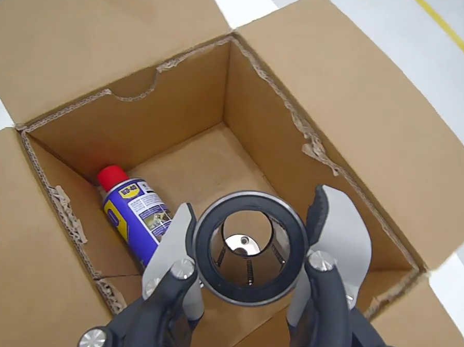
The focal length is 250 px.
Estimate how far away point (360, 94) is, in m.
0.25
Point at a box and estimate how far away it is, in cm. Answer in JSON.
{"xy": [176, 109], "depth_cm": 30.8}
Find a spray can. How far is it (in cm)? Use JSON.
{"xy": [137, 217], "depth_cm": 28.4}
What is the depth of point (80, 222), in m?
0.21
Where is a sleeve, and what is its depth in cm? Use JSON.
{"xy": [250, 297], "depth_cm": 9.8}
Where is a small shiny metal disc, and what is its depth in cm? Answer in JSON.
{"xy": [238, 243], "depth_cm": 33.8}
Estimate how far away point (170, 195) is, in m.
0.36
